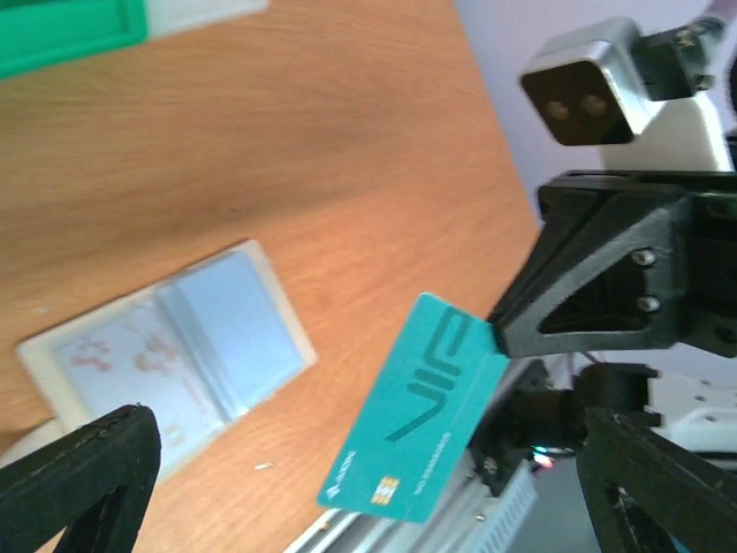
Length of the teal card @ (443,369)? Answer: 8.3cm.
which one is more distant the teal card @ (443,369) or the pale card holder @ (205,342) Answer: The pale card holder.
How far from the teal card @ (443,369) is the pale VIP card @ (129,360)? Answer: 18.7cm.
